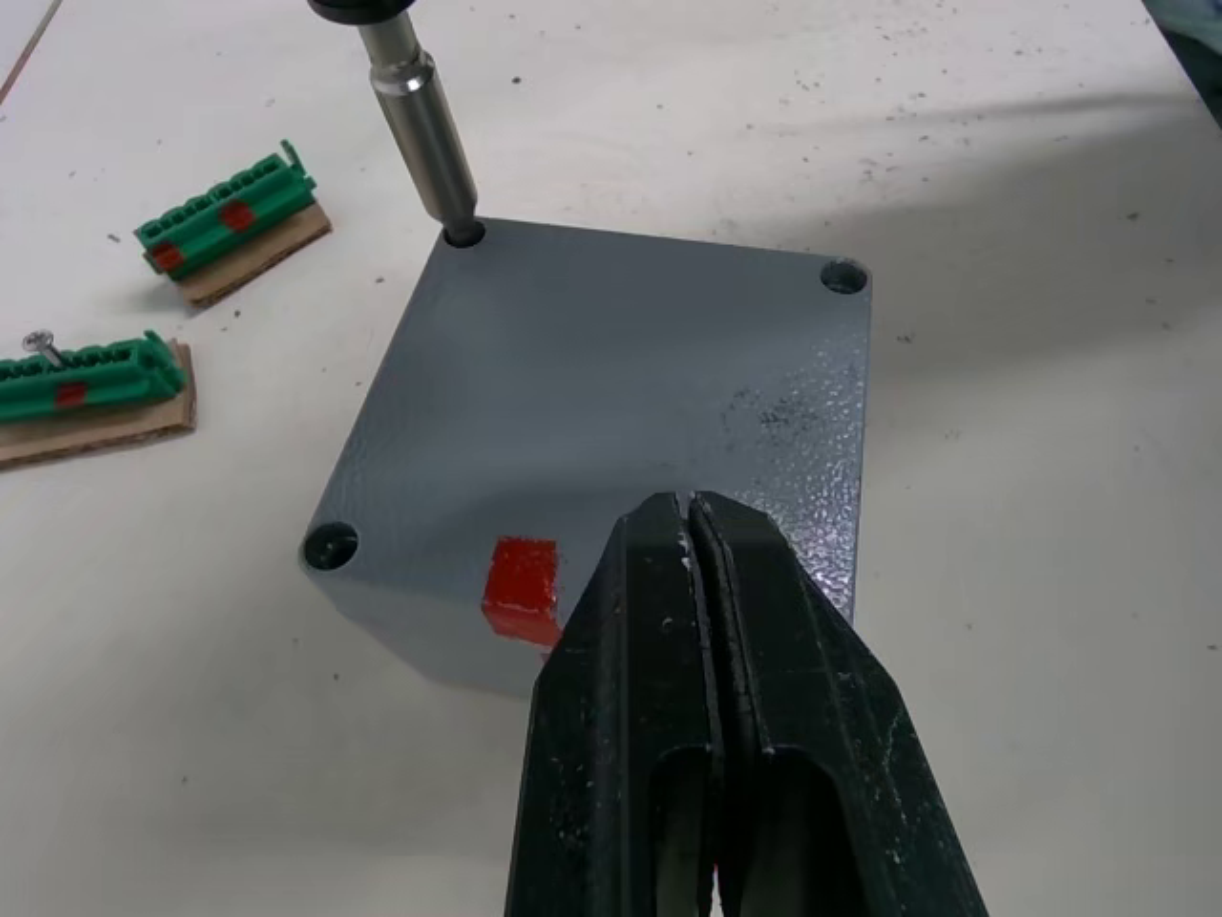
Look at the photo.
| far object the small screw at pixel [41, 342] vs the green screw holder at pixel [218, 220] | green screw holder |
